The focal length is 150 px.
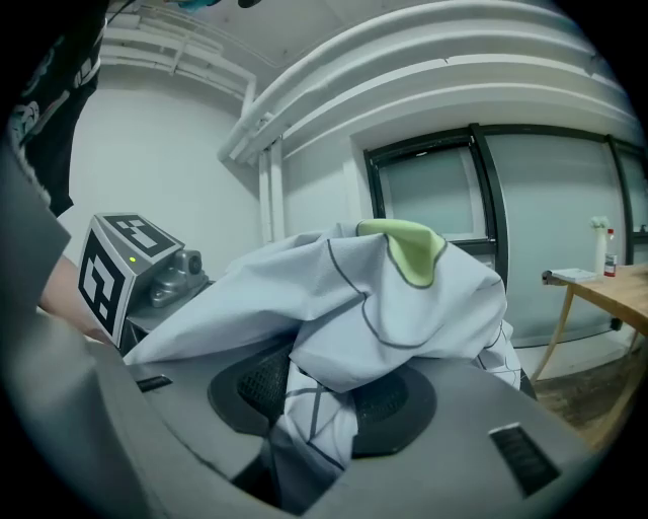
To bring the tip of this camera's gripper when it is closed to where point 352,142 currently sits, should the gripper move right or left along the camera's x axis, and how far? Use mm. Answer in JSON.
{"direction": "right", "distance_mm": 212}

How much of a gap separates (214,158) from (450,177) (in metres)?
1.98

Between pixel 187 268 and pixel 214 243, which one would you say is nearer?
pixel 187 268

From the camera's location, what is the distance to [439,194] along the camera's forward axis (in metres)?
0.90

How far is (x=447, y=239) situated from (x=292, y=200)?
1287 millimetres

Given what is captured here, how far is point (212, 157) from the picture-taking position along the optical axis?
1.07 m

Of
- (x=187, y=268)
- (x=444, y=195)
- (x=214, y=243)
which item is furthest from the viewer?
(x=214, y=243)

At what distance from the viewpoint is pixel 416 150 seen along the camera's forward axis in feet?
2.86

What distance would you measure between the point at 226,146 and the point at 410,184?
1.57 m

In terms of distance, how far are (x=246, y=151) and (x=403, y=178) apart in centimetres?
137.7

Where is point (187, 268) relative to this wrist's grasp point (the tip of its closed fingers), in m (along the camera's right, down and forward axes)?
(-0.116, -0.045, 0.003)

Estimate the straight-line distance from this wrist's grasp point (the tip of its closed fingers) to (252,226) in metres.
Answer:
1.55

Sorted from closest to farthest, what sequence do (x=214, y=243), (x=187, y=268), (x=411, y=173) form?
(x=187, y=268), (x=411, y=173), (x=214, y=243)

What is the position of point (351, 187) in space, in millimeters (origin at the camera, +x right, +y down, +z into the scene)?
(182, -485, 957)

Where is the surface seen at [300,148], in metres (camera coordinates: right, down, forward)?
(-0.218, -0.988, 1.176)

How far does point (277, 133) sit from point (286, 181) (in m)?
0.44

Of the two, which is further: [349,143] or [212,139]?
[212,139]

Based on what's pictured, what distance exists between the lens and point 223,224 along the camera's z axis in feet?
3.93

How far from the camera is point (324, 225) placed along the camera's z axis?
1.13 meters

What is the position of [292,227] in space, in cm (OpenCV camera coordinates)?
(-29.2, -28.5, 133.2)

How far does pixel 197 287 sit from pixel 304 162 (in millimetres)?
1354

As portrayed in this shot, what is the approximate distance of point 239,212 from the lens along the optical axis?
132.2 cm

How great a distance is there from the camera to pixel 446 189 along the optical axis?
86.4 centimetres

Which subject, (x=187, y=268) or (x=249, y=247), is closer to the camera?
(x=187, y=268)

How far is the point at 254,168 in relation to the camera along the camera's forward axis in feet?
4.72

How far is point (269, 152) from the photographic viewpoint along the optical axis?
1.14 meters
